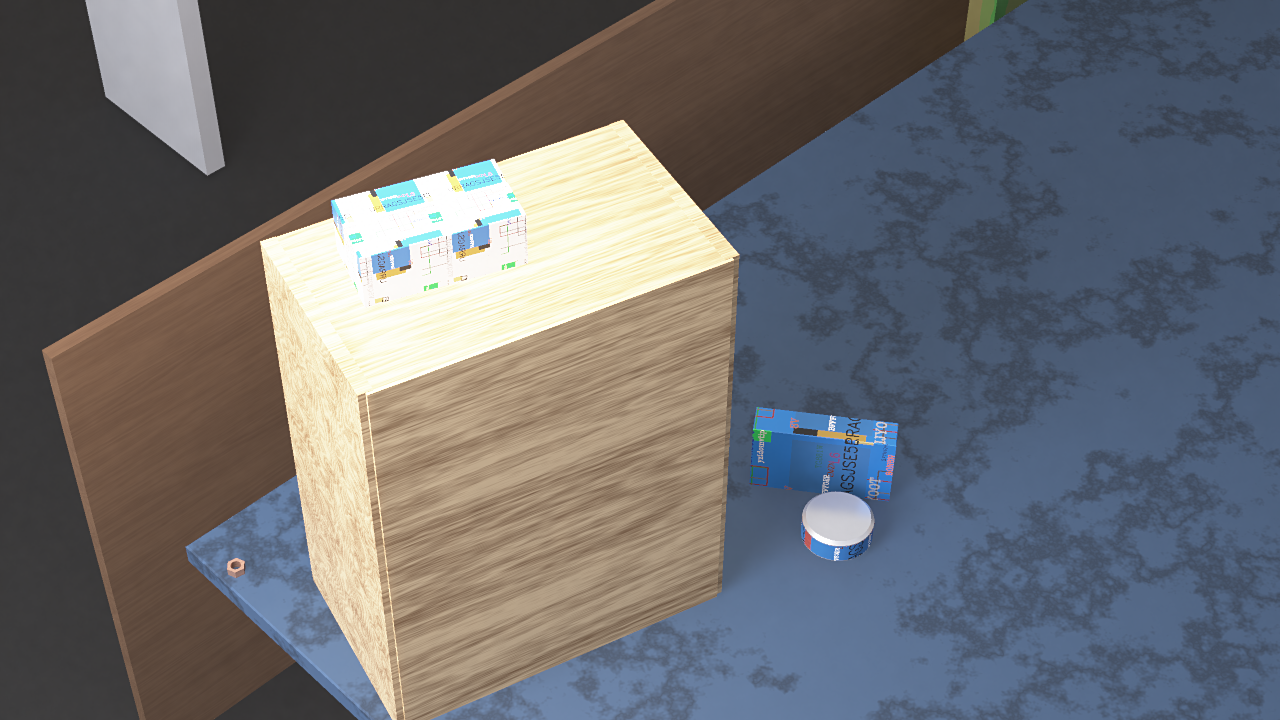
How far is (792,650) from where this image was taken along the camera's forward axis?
95.91 inches

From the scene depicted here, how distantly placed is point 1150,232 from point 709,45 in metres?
0.694

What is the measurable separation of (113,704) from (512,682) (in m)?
1.004

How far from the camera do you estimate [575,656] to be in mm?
2426

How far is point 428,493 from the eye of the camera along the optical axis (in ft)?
6.950

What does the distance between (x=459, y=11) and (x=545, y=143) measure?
1.475 metres

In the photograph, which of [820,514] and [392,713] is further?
[820,514]

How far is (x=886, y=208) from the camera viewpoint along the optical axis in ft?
9.775

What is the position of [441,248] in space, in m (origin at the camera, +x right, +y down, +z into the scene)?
(-0.189, -0.106, 2.056)

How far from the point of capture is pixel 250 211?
394.8 centimetres

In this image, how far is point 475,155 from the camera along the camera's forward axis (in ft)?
9.505

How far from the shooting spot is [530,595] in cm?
231.0

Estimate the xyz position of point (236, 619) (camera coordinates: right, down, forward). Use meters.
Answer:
(-0.573, 0.368, 3.057)

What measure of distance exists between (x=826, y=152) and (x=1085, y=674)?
3.107 ft

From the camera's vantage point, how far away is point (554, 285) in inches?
82.41

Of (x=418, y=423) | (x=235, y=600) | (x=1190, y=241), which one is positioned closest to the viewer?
(x=418, y=423)
